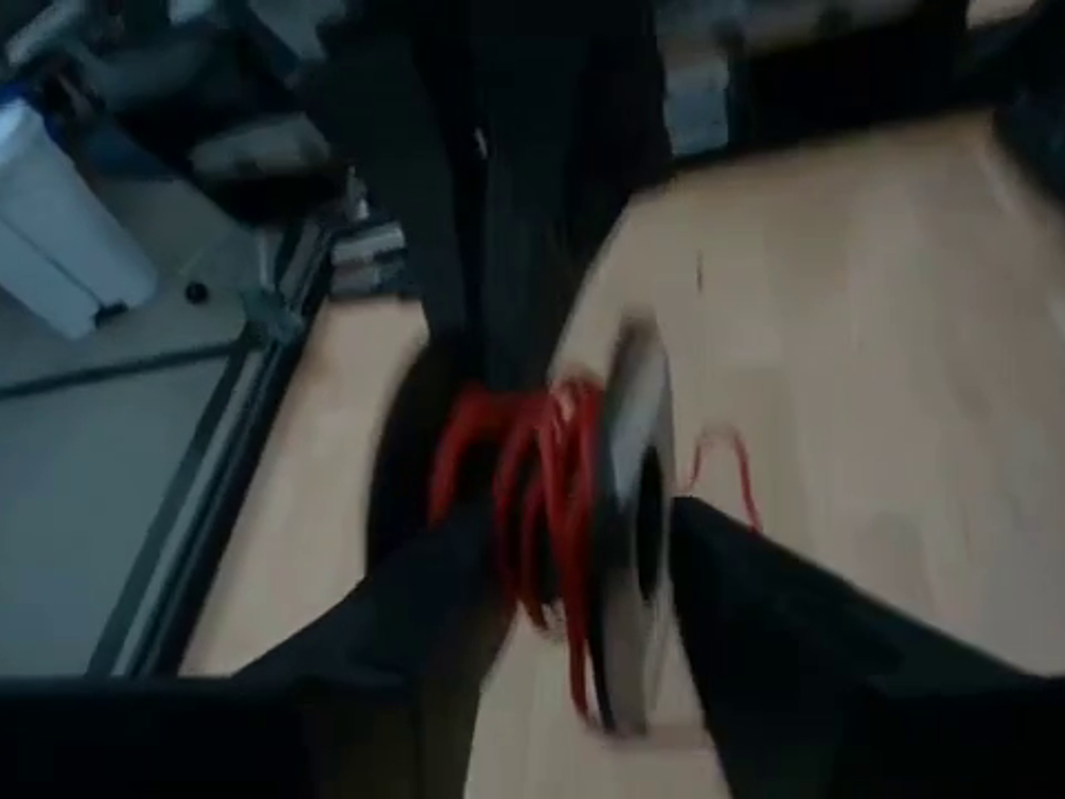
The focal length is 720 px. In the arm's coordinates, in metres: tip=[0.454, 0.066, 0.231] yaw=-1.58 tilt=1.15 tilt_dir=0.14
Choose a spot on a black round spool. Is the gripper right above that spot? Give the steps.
Black round spool: at (631, 607)
Where the gripper would land: (585, 530)
Gap right in the picture ≈ 0.005 m
Gap up in the picture ≈ -0.013 m
Picture right, in the arm's axes = (cos(yaw), sin(yaw)) = (cos(-1.58), sin(-1.58)) = (-0.009, -1.000)
Picture up, in the arm's axes = (-sin(yaw), cos(yaw)) = (1.000, -0.009)
Move = gap right × picture right + gap up × picture up = 0.005 × (-0.009, -1.000) + (-0.013) × (1.000, -0.009) = (-0.013, -0.005) m
Goal = tip + move = (0.454, 0.066) + (-0.013, -0.005) = (0.441, 0.061) m
Length of the move = √((-0.013)² + (-0.005)²) = 0.014 m
Lined up (within 0.02 m)? 0.014 < 0.02, so yes
